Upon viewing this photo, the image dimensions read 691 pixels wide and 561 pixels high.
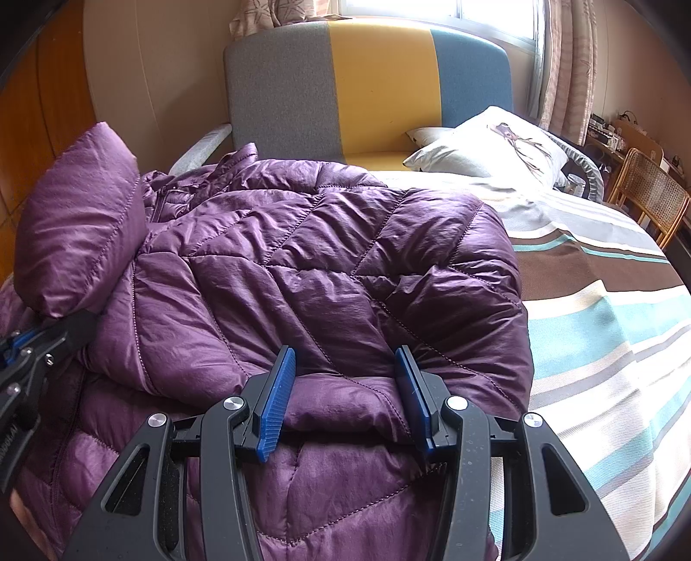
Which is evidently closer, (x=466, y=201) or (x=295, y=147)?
(x=466, y=201)

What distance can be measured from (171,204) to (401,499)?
0.289 m

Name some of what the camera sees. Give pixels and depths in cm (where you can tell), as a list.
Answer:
- wicker chair [651, 194]
- white pillow [496, 146]: 49.5 cm
- striped sheet [605, 327]

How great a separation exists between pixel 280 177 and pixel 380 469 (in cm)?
22.4

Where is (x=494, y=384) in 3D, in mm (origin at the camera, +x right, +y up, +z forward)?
(65, -41, 96)

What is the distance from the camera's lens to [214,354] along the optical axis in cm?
10.9

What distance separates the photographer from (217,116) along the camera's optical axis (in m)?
0.947

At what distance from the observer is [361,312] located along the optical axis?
0.424 feet

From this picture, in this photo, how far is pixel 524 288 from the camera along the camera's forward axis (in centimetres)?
15.9

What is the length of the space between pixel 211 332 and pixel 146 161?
1534 millimetres

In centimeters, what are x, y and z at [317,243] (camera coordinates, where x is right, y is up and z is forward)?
(-1.5, 2.6, 15.2)

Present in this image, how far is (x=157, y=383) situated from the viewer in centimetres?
9.4

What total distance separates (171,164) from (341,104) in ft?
3.143

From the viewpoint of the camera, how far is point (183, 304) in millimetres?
122

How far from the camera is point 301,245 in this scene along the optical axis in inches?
5.94

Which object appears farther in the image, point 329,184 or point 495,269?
point 329,184

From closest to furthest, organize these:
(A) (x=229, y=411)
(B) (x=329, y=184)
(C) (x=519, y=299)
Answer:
(A) (x=229, y=411) → (C) (x=519, y=299) → (B) (x=329, y=184)

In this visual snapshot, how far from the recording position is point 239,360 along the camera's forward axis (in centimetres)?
11.6
